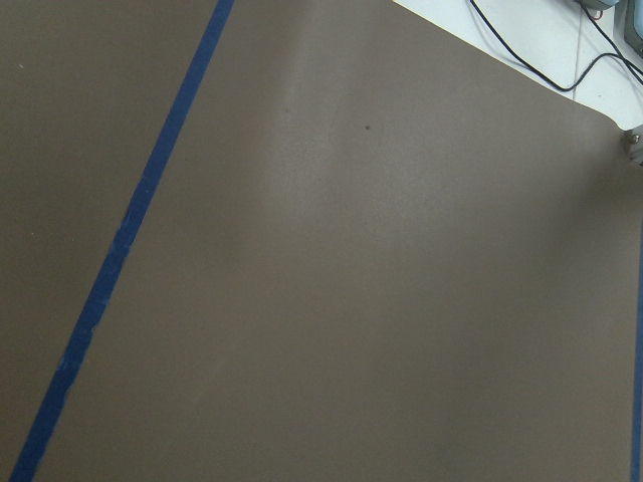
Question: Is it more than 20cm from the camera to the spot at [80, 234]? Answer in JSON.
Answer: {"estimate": true}

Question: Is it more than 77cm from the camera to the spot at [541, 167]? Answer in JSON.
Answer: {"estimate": false}

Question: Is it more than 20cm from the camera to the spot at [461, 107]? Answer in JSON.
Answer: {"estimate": true}

